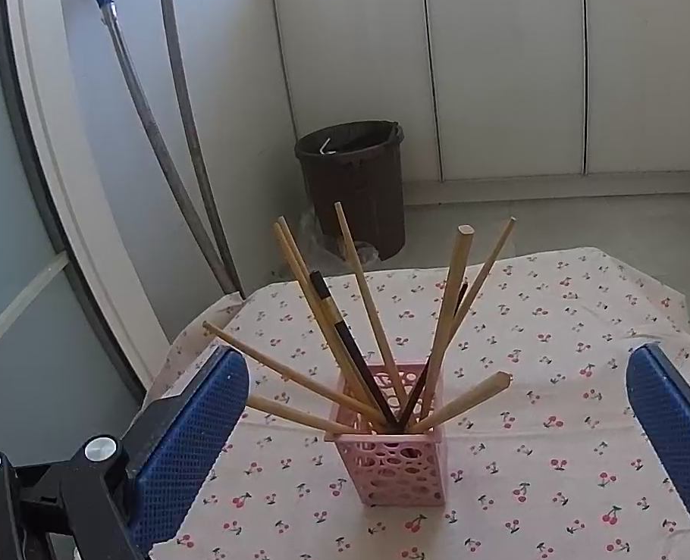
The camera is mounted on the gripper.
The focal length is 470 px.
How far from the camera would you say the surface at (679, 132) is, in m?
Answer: 1.003m
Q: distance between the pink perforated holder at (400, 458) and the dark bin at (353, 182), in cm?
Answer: 79.7cm
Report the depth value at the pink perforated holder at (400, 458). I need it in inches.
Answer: 11.9in
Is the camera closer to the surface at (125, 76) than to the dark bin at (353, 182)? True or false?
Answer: True
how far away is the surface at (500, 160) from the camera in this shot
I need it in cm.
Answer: 119.8cm
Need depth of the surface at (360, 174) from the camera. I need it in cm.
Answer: 101.2cm
